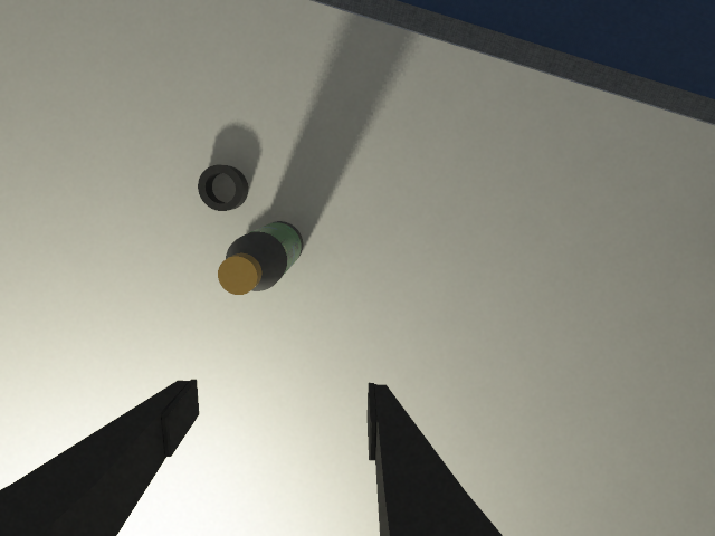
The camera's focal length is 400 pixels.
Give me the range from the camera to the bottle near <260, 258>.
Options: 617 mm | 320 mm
320 mm
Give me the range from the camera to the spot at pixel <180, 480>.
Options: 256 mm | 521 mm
521 mm
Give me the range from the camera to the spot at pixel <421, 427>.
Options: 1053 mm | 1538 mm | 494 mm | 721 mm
494 mm
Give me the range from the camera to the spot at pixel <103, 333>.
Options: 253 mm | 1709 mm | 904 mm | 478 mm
478 mm
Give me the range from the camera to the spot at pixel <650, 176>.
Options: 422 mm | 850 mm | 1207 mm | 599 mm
422 mm
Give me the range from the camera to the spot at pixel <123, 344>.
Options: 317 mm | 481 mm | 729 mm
481 mm
